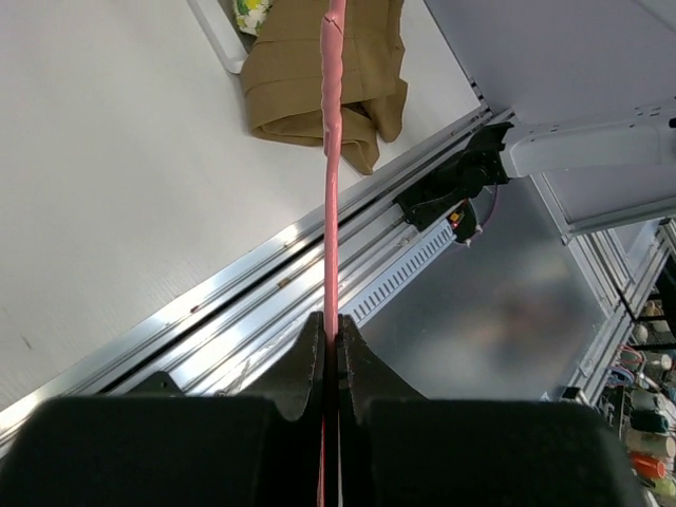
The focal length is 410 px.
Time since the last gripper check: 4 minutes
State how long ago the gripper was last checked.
The gripper was last checked 4 minutes ago.
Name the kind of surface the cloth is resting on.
It is resting on a flat, pale, whitish tabletop with a metal rail along its edge.
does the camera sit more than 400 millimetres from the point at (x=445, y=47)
Yes
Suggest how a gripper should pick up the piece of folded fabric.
Pinch a thick fold of the brown cloth gently and lift it slowly so it doesn't slip or unfold.
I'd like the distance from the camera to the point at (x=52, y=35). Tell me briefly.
434 millimetres or so.
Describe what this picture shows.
A dark gripper with a pink strip running up the middle of the view is above a pale surface with folded brown cloth and part of a white tray, beside metal rails and a robot arm's base, with assorted items on shelving at the right.
